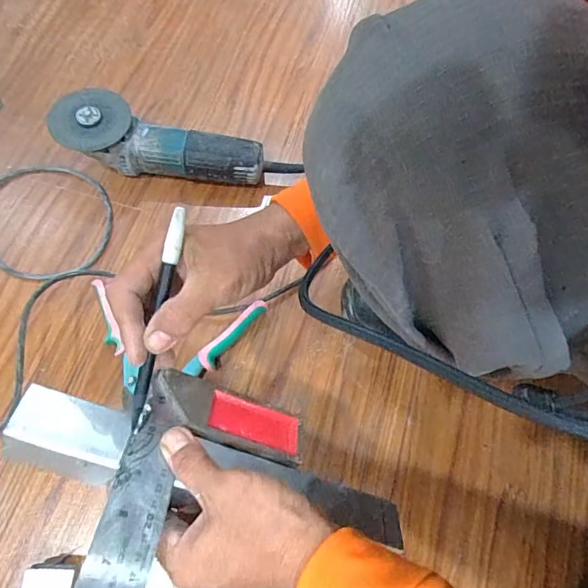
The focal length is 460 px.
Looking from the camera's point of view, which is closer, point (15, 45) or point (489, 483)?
point (489, 483)

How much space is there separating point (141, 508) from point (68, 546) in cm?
27.4

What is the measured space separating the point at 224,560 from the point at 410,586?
0.102m

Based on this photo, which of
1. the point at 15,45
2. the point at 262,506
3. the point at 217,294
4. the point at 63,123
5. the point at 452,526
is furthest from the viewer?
the point at 15,45

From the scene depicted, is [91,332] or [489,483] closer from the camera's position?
[489,483]

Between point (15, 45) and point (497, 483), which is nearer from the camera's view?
point (497, 483)

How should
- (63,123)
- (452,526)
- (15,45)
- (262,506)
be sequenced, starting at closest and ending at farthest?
(262,506) < (452,526) < (63,123) < (15,45)

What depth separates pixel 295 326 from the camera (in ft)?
1.871

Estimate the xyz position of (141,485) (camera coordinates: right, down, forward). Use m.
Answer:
(-0.094, 0.118, 0.284)

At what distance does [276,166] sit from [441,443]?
0.400m

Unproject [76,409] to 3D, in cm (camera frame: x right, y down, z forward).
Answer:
(-13.9, 7.4, 29.4)

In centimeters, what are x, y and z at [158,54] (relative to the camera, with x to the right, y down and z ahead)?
(-21.3, -37.8, 70.8)

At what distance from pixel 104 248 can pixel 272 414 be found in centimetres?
35.1

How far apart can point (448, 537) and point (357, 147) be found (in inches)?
18.46

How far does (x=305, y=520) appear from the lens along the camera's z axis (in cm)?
26.9

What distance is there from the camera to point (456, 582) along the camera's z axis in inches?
18.55

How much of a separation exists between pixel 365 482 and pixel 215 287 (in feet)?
1.055

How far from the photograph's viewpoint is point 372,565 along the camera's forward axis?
252mm

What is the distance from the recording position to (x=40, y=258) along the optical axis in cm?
57.9

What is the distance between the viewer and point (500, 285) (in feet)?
0.511

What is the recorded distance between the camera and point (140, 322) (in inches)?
11.43

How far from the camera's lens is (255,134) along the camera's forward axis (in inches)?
26.57

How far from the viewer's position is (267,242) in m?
0.316
